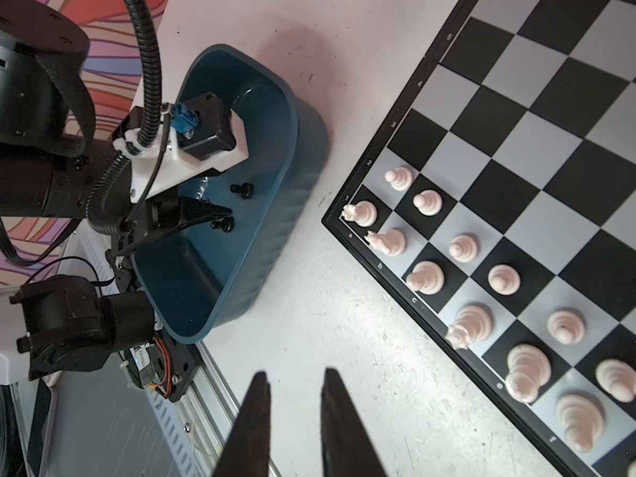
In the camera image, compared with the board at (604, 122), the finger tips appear lower.
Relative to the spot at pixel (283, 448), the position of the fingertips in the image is higher.
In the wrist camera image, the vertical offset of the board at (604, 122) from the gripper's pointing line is 3 cm up.
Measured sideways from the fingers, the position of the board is 17 cm right.
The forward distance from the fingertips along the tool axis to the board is 12 cm.
